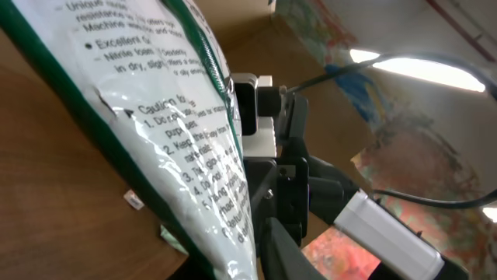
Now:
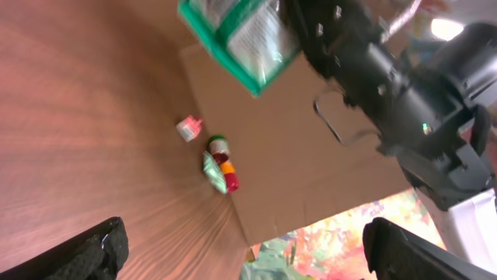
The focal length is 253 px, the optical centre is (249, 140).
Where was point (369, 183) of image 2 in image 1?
hidden
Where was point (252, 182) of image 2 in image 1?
hidden
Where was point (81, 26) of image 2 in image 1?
out of view
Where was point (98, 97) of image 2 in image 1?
[20, 193]
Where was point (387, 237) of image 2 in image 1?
on the gripper
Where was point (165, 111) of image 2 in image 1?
[108, 185]
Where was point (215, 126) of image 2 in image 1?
hidden
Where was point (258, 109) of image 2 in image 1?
hidden
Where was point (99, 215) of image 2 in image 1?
out of view
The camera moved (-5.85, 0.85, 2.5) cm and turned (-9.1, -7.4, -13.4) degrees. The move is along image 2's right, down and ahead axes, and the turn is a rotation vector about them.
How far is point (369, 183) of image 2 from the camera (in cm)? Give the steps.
Match in image 1: hidden, so can't triangulate
Estimated depth ≈ 87.6 cm
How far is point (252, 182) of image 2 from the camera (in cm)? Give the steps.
Match in image 1: hidden, so can't triangulate
Estimated depth ≈ 92.0 cm
